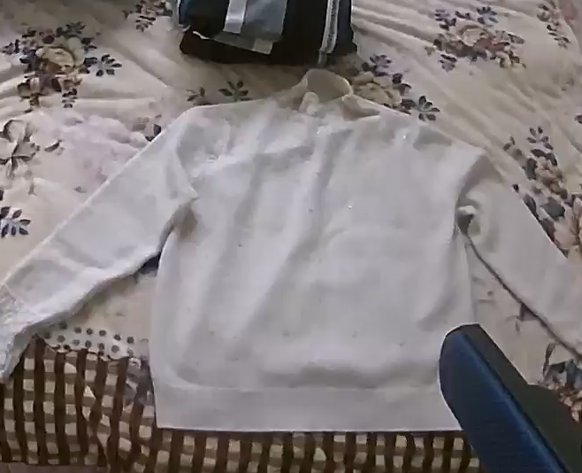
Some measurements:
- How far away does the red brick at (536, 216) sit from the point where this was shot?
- I don't see the red brick anywhere in the frame.
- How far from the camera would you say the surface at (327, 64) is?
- 0.941m
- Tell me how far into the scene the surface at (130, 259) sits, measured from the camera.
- 0.740m
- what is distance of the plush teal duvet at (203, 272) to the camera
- I can't tell, because I don't see any plush teal duvet.
